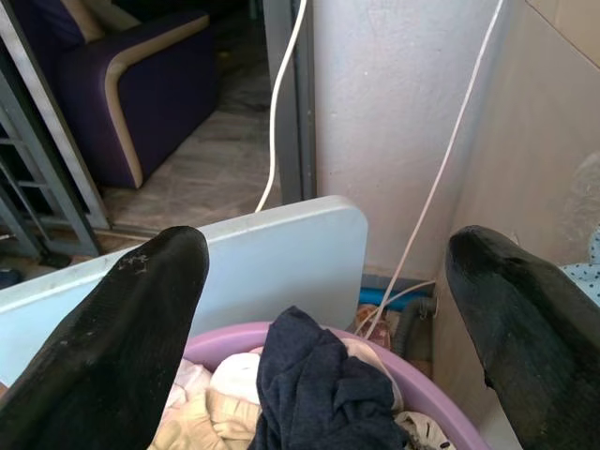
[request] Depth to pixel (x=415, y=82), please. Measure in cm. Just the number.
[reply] 77.1
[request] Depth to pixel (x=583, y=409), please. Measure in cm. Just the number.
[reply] 5.8
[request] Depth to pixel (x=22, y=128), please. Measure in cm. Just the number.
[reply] 97.2
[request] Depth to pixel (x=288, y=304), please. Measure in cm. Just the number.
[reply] 44.3
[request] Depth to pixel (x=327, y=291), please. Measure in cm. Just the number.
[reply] 45.6
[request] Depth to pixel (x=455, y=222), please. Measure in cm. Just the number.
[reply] 88.4
